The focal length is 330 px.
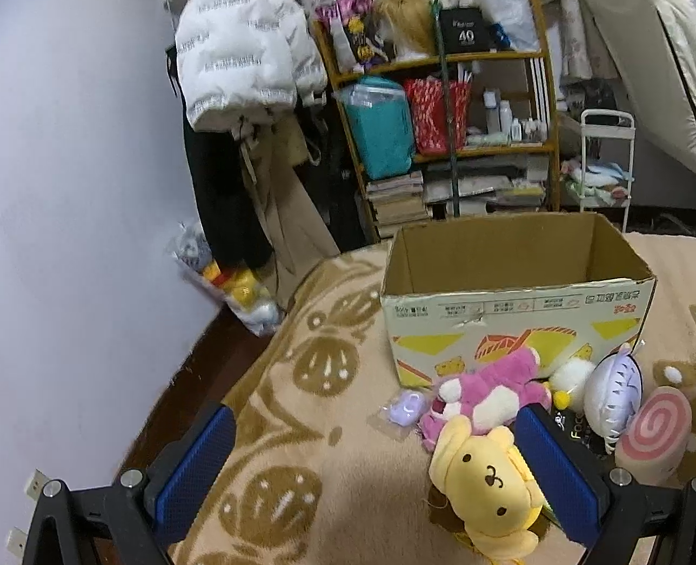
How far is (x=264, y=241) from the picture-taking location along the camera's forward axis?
106.9cm

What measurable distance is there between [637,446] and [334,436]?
0.930 ft

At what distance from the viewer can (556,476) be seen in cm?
6.6

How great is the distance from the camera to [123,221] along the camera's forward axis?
86.8cm

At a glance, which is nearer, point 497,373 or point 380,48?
point 497,373

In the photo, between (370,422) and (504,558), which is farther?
(370,422)

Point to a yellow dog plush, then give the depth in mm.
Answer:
(489, 488), 175 mm

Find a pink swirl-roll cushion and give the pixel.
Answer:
(656, 439)

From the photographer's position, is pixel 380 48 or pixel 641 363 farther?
pixel 380 48

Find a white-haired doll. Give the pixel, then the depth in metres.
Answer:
[613,396], 0.170 metres

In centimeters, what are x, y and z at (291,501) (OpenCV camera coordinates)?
(-5.9, 20.7, 26.6)

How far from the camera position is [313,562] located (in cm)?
20.6

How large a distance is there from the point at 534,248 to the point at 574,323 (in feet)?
0.468

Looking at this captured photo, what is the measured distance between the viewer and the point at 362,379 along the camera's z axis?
0.366 metres

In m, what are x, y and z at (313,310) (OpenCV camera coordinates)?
(-0.053, 0.042, 0.510)

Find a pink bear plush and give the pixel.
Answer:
(483, 396)

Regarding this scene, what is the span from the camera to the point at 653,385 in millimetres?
221

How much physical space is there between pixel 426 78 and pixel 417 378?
0.961 metres

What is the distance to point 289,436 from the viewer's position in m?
0.329

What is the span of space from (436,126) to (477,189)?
269 mm

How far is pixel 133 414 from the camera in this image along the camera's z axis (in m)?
0.849

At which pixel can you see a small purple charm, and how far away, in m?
(408, 408), 0.291 m

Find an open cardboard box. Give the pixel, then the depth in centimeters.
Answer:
(516, 304), 23.6 centimeters
